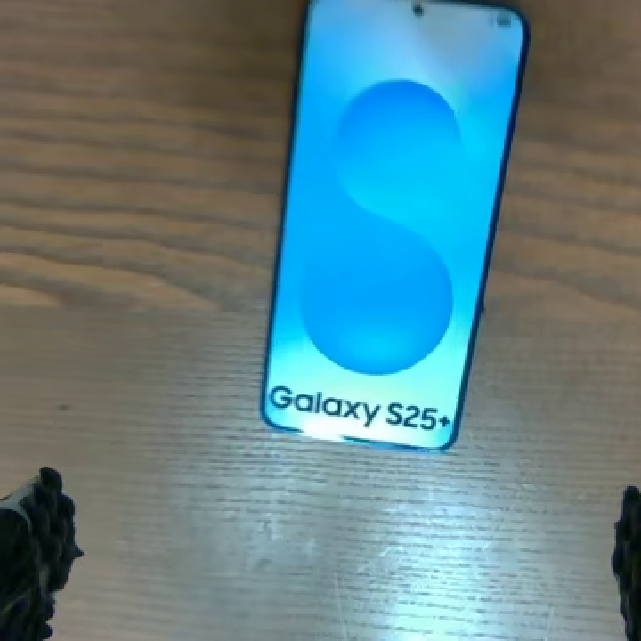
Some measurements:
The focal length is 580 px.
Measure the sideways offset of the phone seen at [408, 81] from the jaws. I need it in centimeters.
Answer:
right by 2.0 cm
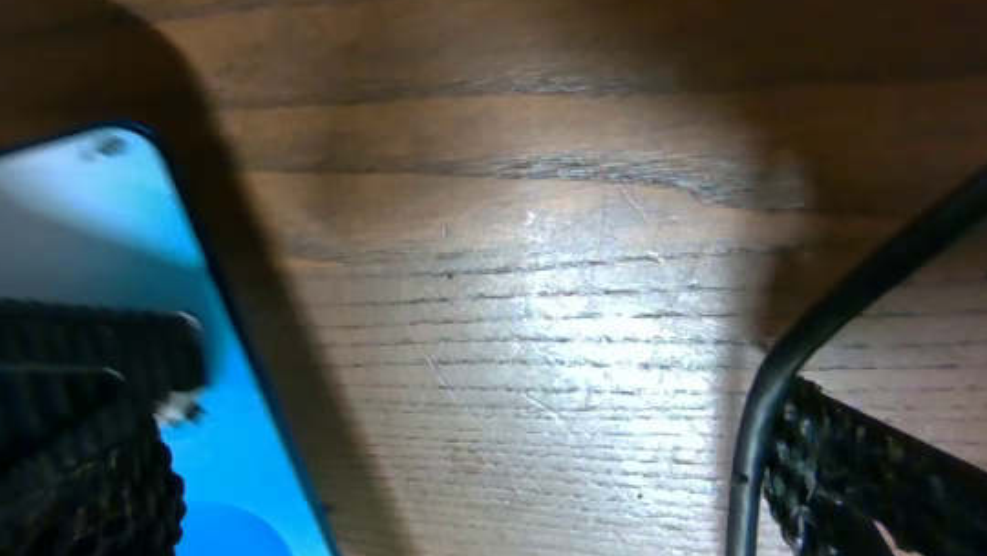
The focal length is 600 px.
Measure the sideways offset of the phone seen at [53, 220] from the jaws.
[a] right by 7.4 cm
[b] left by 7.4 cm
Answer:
b
